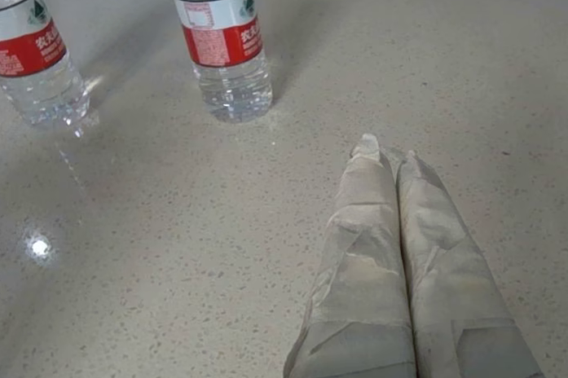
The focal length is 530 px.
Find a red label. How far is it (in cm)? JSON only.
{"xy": [29, 54], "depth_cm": 43.2}
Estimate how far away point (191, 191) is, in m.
0.416
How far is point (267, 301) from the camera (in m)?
0.339
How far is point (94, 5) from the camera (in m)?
0.680
